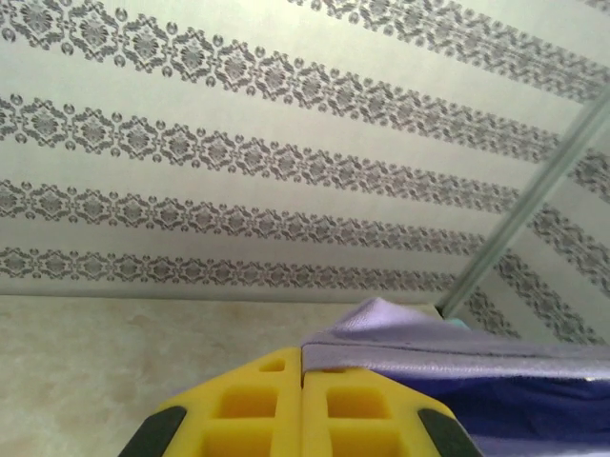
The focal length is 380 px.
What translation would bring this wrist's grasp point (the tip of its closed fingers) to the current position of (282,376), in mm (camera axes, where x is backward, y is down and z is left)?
(18, -5, 4)

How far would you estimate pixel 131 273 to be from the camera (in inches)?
27.96

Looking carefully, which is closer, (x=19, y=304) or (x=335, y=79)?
(x=335, y=79)

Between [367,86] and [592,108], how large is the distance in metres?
0.495

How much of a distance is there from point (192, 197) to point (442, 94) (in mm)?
464

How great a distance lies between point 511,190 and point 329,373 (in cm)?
89.3

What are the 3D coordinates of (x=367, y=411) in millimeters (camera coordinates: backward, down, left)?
(-73, 35, -13)

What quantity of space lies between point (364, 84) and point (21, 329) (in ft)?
2.272

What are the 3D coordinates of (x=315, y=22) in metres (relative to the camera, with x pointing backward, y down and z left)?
(-0.517, -0.291, -0.024)

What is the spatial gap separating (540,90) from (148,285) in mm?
828

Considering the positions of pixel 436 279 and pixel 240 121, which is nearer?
pixel 240 121

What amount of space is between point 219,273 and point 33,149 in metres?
0.381

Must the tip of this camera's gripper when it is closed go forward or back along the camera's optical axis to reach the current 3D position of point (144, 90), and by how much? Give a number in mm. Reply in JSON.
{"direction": "forward", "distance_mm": 423}

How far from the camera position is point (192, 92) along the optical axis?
53.4cm

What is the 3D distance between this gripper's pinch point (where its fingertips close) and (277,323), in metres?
0.725

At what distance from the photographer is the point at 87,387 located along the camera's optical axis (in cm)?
58.0

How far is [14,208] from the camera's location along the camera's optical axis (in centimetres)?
57.5

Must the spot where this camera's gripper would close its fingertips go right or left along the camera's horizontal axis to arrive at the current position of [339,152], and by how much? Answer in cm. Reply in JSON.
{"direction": "right", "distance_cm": 7.1}

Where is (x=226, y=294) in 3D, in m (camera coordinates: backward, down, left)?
(-0.806, 0.135, 0.155)

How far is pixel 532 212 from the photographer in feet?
2.759

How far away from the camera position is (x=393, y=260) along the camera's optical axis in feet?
2.891

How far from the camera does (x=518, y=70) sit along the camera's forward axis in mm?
644

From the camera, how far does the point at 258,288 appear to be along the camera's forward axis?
824 millimetres

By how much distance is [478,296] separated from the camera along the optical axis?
3.153ft

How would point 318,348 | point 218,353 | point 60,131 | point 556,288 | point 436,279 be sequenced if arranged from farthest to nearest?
point 436,279, point 556,288, point 218,353, point 60,131, point 318,348

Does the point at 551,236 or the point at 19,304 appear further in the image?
the point at 551,236

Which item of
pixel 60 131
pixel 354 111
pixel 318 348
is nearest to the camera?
pixel 318 348
